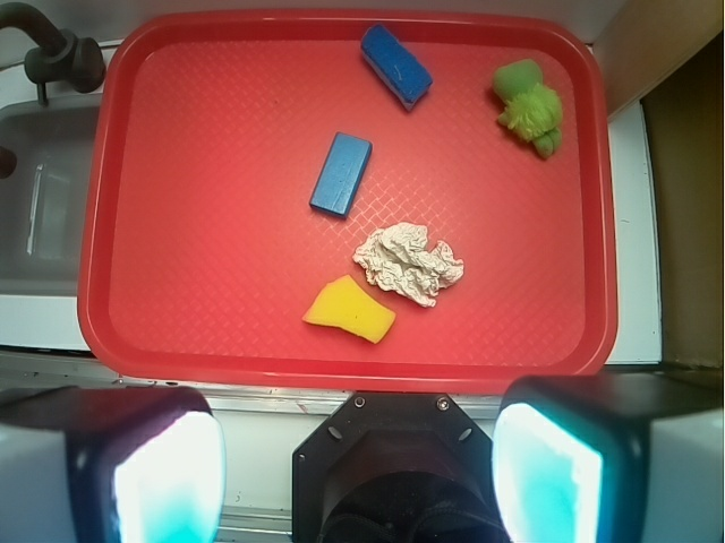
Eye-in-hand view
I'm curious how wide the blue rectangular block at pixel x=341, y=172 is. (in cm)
Approx. 3.1 cm

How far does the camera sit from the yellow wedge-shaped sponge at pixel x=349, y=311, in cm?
Approx. 28.8 cm

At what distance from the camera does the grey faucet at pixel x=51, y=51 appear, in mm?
Approx. 314 mm

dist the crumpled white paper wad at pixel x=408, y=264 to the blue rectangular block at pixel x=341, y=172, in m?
Approx. 0.090 m

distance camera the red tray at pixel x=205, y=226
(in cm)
Approx. 30.8 cm

